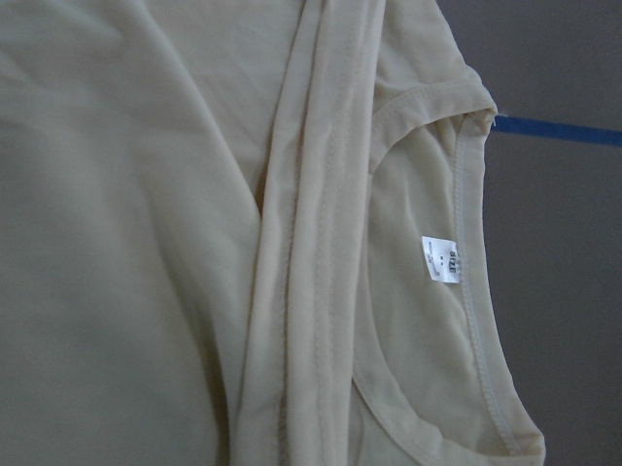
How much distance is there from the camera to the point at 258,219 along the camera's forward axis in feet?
0.598

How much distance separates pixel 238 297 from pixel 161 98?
0.085 m

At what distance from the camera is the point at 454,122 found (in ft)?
0.755

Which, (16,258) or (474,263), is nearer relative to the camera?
(16,258)

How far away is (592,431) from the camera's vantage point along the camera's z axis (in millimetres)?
219

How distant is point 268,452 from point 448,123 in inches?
6.81

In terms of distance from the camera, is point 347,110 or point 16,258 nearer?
point 16,258

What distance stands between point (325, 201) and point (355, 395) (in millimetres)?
81

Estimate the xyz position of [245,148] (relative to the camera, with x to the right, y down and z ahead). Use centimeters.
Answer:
(-2.8, -3.5, 19.1)

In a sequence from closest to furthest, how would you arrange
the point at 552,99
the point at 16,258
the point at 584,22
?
the point at 16,258
the point at 552,99
the point at 584,22

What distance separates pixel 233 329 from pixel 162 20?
13.3 cm

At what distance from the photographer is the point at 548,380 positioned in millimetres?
219

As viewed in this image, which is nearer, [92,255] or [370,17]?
[92,255]

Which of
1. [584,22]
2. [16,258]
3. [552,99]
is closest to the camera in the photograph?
[16,258]

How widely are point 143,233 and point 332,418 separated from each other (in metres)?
0.100

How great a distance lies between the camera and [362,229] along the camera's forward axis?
7.56 inches

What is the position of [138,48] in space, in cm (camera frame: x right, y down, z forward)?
(-7.0, -7.4, 18.0)

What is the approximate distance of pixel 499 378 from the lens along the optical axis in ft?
0.677

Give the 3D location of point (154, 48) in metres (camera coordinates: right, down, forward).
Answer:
(-0.064, -0.075, 0.183)

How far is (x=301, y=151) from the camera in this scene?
195mm

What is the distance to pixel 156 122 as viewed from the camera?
0.582 feet

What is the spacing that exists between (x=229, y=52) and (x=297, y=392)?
0.478 feet

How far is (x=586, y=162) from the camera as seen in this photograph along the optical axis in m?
0.261
